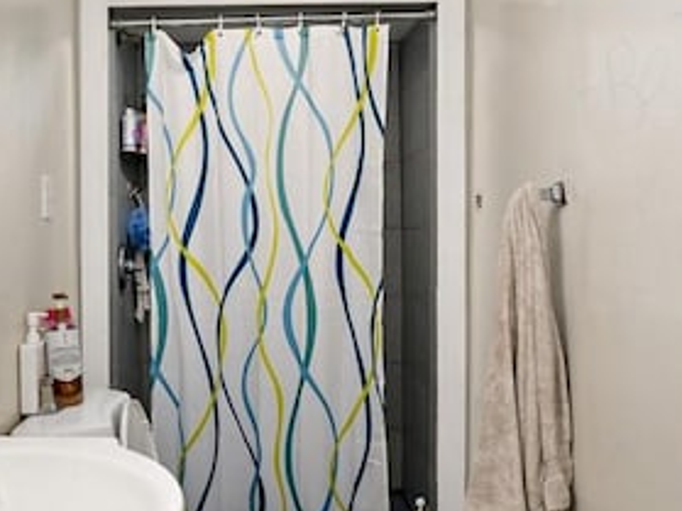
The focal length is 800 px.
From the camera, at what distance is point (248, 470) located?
97.7 inches

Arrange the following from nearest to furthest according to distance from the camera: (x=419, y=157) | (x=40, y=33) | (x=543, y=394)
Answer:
(x=543, y=394)
(x=40, y=33)
(x=419, y=157)

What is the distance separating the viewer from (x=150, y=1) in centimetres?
241

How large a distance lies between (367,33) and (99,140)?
0.89 meters

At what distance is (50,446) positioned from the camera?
114 cm

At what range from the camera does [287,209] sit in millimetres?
2433

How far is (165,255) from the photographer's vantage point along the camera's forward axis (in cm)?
243

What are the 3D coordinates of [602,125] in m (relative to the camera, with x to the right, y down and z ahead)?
(0.48, -0.24, 1.55)

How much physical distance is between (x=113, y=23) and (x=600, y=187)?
5.32ft

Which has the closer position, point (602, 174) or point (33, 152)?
point (602, 174)

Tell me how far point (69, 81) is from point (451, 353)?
4.67 ft

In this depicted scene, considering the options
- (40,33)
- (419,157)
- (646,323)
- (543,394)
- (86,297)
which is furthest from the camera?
(419,157)

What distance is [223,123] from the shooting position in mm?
2421

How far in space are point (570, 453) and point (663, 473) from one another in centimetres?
38

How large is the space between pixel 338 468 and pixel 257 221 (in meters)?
0.81

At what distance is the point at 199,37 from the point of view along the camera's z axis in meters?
2.53

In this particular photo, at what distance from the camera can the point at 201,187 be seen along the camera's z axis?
95.5 inches

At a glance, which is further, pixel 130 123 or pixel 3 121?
pixel 130 123

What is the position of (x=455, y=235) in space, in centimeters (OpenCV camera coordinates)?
(34, -6, 251)

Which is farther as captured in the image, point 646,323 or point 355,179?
point 355,179

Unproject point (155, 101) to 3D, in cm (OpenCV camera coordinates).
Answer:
(-58, -48, 241)

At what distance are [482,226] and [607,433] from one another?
3.01 ft

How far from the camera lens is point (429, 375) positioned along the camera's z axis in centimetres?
276
